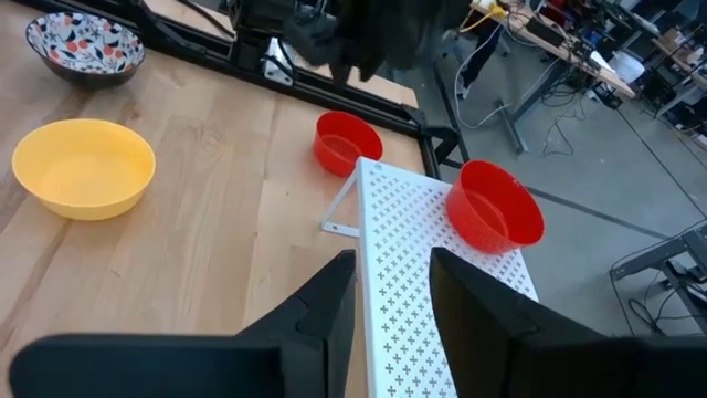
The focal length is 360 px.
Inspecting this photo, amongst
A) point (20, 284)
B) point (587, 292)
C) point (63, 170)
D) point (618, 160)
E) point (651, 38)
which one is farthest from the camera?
point (651, 38)

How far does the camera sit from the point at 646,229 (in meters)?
3.051

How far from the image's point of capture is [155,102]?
0.508 meters

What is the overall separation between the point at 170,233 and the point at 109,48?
0.957ft

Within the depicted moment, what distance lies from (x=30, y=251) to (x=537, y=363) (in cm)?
44.0

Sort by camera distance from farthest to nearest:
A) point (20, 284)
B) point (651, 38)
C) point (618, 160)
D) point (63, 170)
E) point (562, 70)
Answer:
point (651, 38)
point (618, 160)
point (562, 70)
point (63, 170)
point (20, 284)

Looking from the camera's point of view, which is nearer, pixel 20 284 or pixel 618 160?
pixel 20 284

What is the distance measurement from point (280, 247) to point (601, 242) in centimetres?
289.8

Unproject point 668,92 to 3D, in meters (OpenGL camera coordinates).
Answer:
(4.335, 1.510, -4.899)

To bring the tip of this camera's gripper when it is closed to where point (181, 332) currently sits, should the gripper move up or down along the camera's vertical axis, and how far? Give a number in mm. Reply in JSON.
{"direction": "down", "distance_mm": 110}

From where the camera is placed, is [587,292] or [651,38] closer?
[587,292]

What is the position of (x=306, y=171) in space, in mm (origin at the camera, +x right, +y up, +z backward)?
(-76, 46, -557)

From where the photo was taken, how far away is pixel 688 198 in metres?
3.950

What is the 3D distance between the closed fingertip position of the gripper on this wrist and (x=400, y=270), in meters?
0.242

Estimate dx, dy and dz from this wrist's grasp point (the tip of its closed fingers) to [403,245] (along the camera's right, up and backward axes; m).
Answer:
(0.039, -0.027, -0.256)

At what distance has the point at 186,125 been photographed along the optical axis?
0.508 m

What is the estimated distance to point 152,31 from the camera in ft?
1.793

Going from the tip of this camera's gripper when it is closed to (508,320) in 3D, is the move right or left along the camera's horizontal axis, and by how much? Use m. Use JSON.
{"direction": "right", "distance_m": 0.017}

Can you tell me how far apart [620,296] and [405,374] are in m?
2.668

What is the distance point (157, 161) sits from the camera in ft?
1.486

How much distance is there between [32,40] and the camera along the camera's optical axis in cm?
41.3

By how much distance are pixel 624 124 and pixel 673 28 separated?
1.224m

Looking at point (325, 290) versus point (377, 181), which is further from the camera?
point (377, 181)

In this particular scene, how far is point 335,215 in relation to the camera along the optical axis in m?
0.529

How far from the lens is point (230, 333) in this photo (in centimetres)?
37.1

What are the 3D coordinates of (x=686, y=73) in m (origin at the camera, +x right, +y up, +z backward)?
(4.376, 1.692, -4.689)

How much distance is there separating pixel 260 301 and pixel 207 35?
47.5 centimetres
